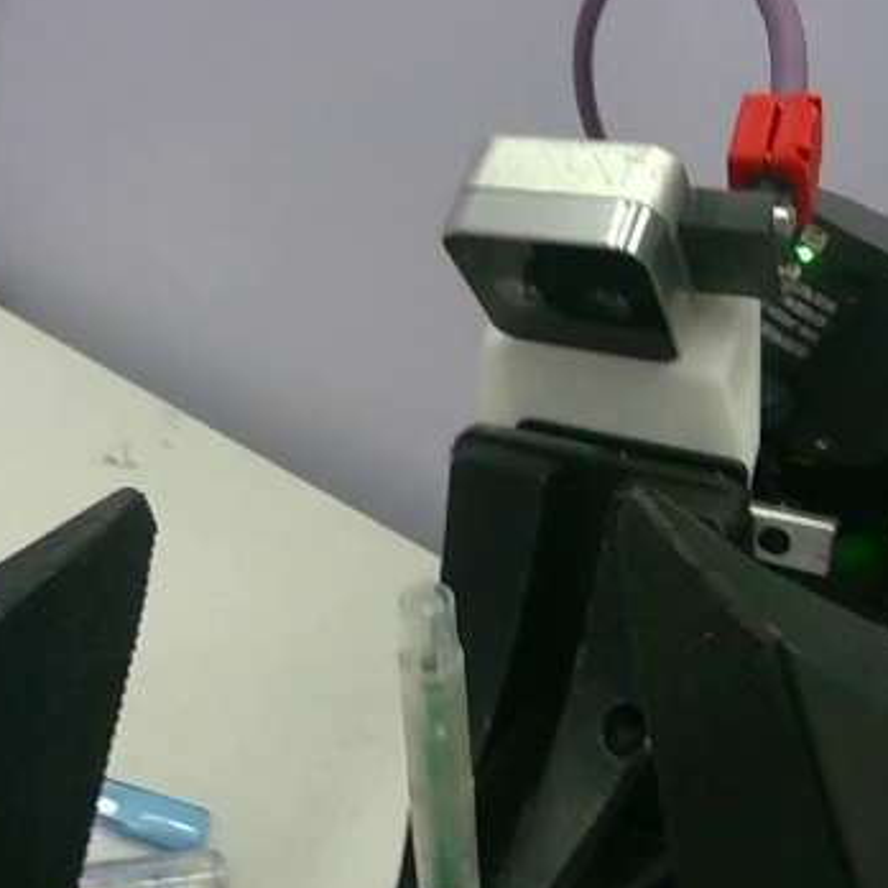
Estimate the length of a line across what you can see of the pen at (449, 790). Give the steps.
Real size ≈ 1.1 cm
Edge pixels: (411, 794), (472, 789)
Apparent size = √((472 − 411)² + (794 − 789)²) = 61 px
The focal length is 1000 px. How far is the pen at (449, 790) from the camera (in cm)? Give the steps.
Depth = focal length × real size / apparent size = 1000 × 1.1 / 61 = 18.0 cm
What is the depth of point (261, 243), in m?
0.832
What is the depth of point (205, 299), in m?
0.870
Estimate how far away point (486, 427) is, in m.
0.208
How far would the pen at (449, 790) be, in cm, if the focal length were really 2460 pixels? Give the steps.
Depth = focal length × real size / apparent size = 2460 × 1.1 / 61 = 44.4 cm
